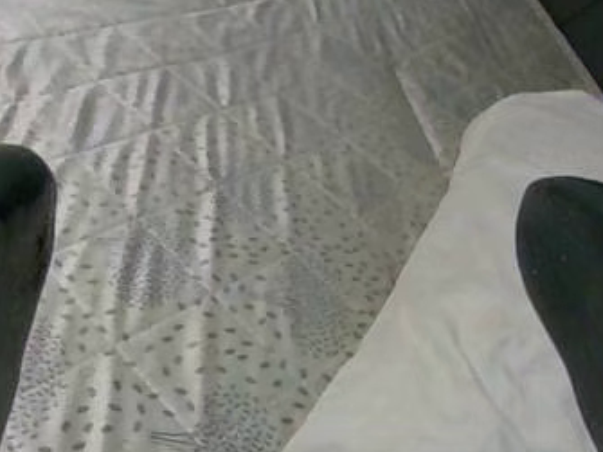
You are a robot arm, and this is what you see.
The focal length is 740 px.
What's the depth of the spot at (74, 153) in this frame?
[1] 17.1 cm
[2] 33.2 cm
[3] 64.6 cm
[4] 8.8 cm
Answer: 3
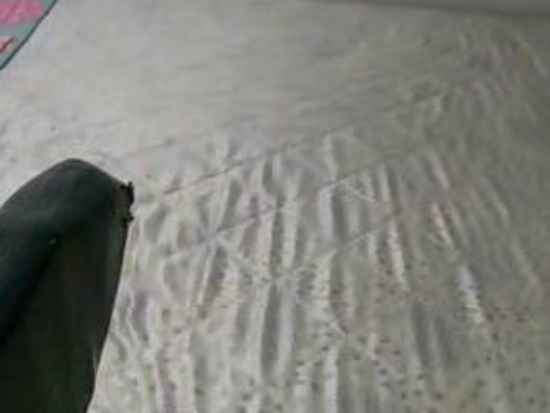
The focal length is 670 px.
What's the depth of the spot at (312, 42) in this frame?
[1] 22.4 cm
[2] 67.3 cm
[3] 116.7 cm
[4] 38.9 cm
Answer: 3
